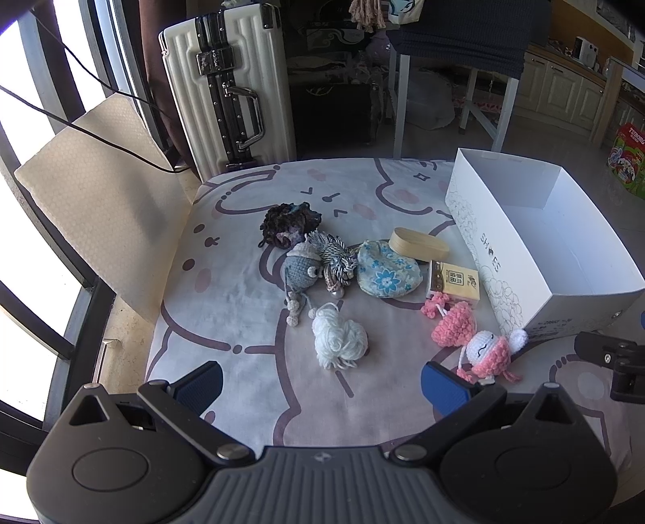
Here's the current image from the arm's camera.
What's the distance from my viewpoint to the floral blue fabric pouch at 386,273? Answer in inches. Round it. That's 15 inches.
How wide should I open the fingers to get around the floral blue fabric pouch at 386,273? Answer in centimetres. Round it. It's about 8 centimetres across.
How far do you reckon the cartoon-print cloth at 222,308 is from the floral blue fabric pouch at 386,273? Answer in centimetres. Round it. About 23 centimetres apart.
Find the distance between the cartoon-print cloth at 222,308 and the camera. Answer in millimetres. Looks like 404 millimetres.
